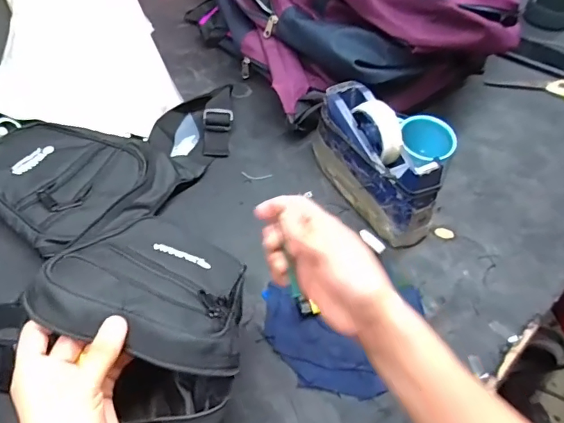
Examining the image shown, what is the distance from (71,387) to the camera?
0.968ft

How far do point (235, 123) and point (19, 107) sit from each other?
350 millimetres

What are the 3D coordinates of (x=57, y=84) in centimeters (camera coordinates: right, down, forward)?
(-38.8, -22.0, 75.1)

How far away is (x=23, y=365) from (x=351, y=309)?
0.234 metres

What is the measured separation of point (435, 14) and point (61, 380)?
58.8 centimetres

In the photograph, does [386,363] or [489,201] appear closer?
[386,363]

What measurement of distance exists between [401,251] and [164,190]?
31.5 centimetres

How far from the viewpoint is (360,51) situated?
2.130 ft

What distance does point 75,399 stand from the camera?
290 mm

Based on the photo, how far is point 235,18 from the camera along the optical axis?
773mm

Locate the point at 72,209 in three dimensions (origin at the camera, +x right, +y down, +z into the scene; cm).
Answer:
(-26.3, -0.3, 55.7)

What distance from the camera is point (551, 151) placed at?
725mm

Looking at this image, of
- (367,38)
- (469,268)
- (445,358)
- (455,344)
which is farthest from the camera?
(367,38)

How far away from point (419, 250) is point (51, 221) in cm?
46.2

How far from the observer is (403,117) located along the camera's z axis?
2.168 ft

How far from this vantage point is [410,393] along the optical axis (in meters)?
0.351

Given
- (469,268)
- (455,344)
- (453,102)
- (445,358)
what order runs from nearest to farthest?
1. (445,358)
2. (455,344)
3. (469,268)
4. (453,102)

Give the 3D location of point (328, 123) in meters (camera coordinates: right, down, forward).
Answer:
(0.061, -0.121, 0.624)

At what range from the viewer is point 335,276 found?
0.351 metres

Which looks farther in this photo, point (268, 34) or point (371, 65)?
point (268, 34)

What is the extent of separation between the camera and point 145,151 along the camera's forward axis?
0.613 meters

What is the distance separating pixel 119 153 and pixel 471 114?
0.556 m
